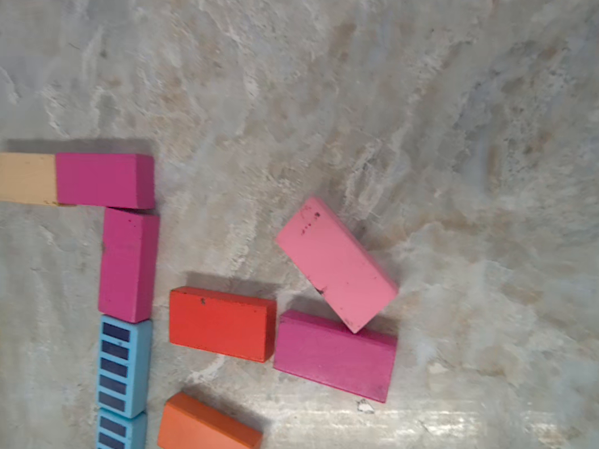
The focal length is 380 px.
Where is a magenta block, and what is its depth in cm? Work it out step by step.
Pixel: (129, 264)
Endpoints: (124, 320), (132, 209)
Apparent size = √((132 − 124)² + (320 − 209)²) = 111 px
True size ≈ 6.3 cm
Depth = focal length × true size ÷ apparent size = 380 × 6.3 ÷ 111 = 21.6 cm
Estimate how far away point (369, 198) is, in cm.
19.3
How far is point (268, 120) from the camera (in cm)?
20.4
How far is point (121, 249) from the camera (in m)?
0.226
